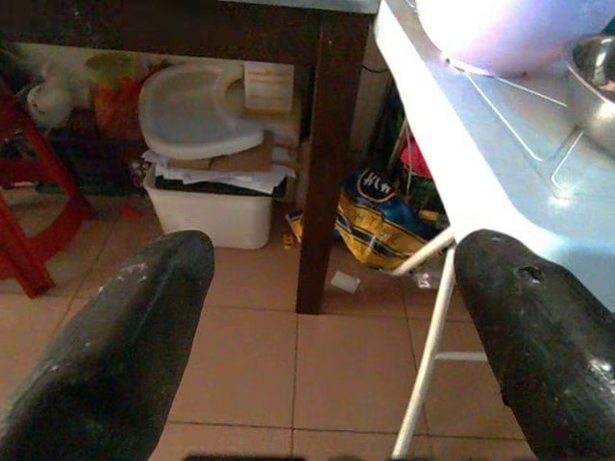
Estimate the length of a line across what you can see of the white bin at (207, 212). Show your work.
Physical size ≈ 30.1 cm
Endpoints: (150, 198), (269, 228)
Size in the image = sqrt((269 - 150)^2 + (228 - 198)^2) = 123 px
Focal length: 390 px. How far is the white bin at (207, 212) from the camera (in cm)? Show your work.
Distance = focal length * physical size / size in the image = 390 * 30.1 / 123 = 95.4 cm
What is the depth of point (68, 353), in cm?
5.7
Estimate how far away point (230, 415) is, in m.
0.782
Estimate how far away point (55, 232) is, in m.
0.922
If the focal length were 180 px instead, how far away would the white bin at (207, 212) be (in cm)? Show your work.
Distance = focal length * physical size / size in the image = 180 * 30.1 / 123 = 44.0 cm
